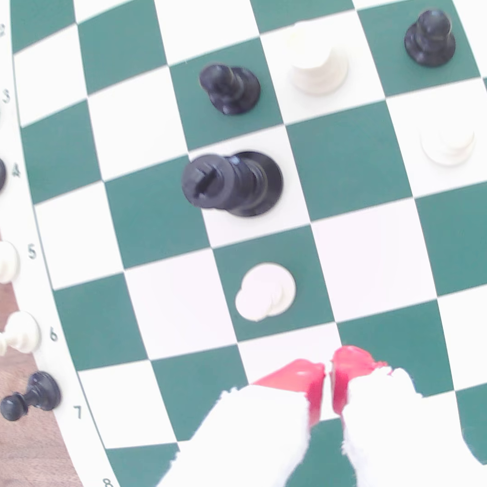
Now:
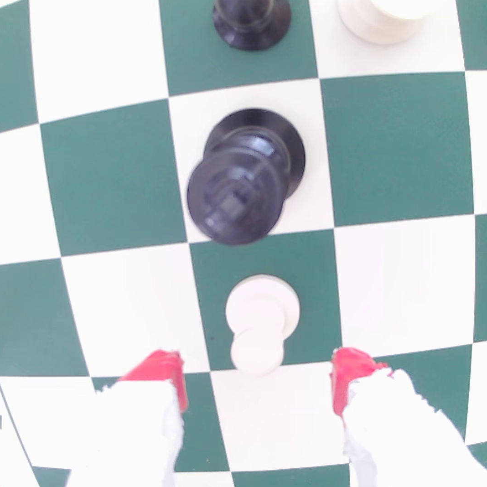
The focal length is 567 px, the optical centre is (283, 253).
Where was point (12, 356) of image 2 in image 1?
[89, 353]
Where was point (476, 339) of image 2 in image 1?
[439, 294]
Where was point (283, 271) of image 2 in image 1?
[279, 258]
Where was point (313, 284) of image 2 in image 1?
[302, 265]
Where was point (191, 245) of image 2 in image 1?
[214, 250]
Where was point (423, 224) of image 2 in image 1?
[375, 211]
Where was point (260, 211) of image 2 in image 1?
[223, 179]
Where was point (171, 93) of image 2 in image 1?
[189, 150]
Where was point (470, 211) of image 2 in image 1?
[410, 195]
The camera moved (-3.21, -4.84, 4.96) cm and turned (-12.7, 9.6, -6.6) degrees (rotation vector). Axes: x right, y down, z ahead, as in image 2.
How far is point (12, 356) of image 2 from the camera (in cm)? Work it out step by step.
Match in image 1: (89, 353)
Lens distortion: too large to triangulate
Depth by eye ≈ 15.6 cm
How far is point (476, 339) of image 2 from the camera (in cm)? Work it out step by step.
Match in image 1: (439, 294)
Lens distortion: too large to triangulate
Depth by eye ≈ 15.0 cm
